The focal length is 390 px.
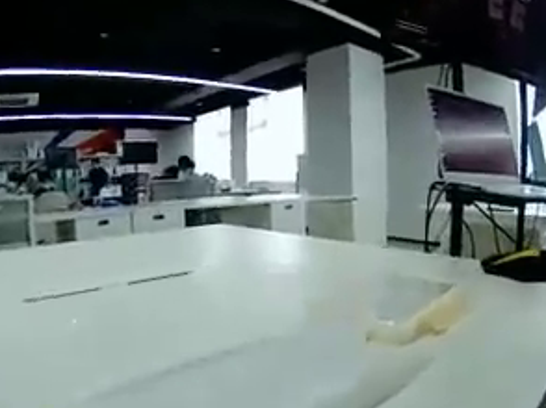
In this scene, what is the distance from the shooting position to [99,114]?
6.099 meters

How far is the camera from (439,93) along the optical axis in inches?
35.06

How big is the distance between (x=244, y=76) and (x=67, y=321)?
5.703 meters

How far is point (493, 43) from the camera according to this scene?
2.785 ft

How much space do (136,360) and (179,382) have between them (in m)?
0.063

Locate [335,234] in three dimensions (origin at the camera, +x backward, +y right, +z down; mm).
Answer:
(-4542, 726, 356)

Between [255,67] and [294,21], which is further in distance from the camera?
[255,67]

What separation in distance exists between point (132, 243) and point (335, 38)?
4304mm

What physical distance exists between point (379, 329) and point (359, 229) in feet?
13.643

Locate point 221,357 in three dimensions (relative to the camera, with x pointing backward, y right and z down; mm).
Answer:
(-337, -49, 138)

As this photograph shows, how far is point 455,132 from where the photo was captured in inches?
34.75

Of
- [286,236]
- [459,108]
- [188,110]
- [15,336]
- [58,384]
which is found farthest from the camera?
[188,110]

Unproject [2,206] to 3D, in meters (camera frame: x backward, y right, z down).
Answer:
(-1.978, -1.654, -0.024)

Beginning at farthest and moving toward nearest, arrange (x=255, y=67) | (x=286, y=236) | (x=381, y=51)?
(x=255, y=67) > (x=381, y=51) > (x=286, y=236)

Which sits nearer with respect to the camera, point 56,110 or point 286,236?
point 286,236

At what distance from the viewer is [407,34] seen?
80.1 centimetres

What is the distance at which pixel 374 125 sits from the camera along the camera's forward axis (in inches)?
179.81

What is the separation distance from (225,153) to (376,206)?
106.99 inches

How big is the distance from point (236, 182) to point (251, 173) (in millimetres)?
306

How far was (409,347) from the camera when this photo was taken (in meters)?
0.336

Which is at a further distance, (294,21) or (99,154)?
(99,154)

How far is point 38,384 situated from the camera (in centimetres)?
26.4

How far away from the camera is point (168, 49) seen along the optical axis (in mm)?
4601
